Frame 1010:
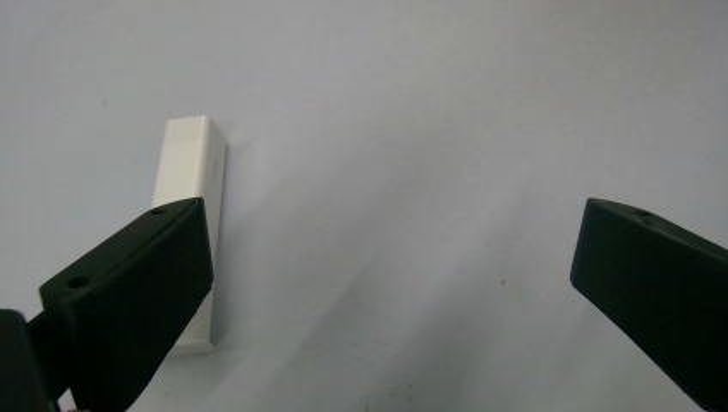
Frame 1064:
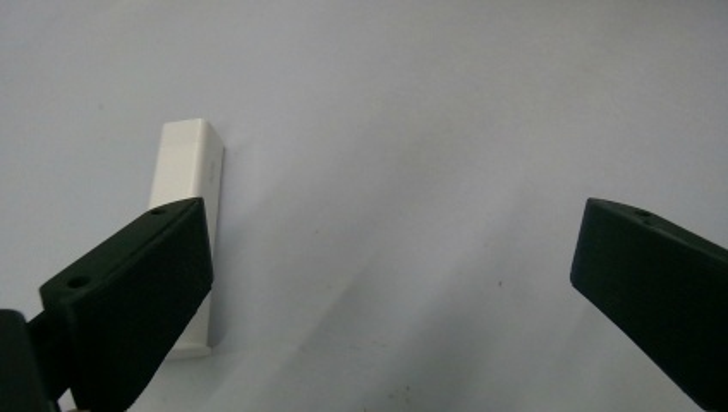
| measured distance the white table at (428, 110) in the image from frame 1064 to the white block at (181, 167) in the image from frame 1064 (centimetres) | 10.7 |
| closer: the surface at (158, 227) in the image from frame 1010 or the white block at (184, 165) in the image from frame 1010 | surface at (158, 227) in the image from frame 1010 |
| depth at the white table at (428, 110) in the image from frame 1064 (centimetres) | 16.9 |
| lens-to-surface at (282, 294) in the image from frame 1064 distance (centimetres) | 14.1 |
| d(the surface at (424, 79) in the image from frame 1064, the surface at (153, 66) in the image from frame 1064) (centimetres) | 14.1 |
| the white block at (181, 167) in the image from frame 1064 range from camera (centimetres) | 14.3 |
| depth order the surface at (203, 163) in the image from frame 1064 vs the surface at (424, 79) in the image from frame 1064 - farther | surface at (424, 79) in the image from frame 1064 |
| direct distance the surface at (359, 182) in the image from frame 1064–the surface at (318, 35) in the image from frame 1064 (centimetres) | 9.0 |
